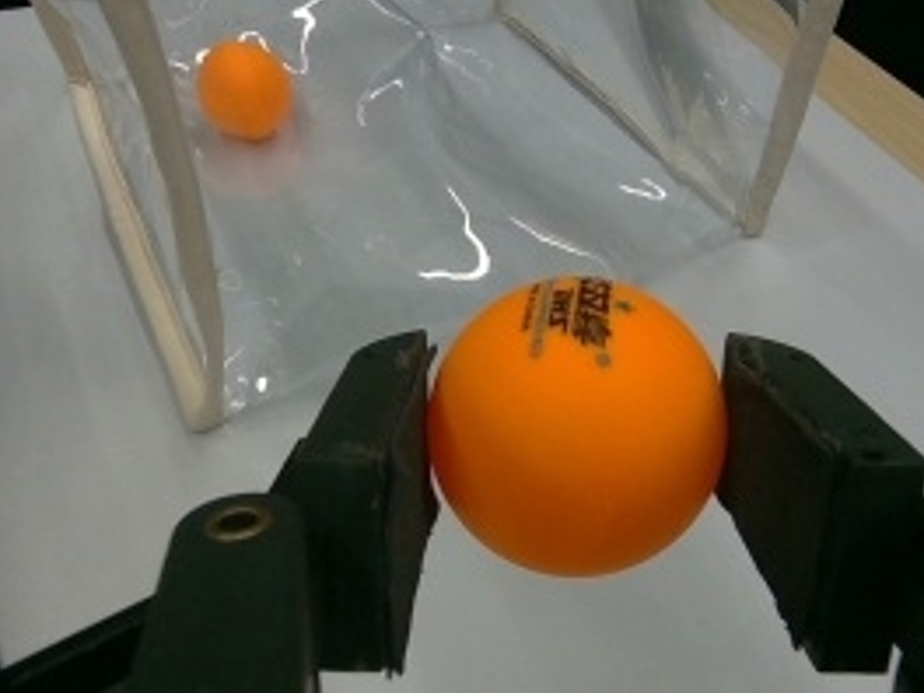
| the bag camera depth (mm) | 391 |
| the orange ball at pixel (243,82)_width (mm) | 38 |
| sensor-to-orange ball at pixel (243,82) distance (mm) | 315 |
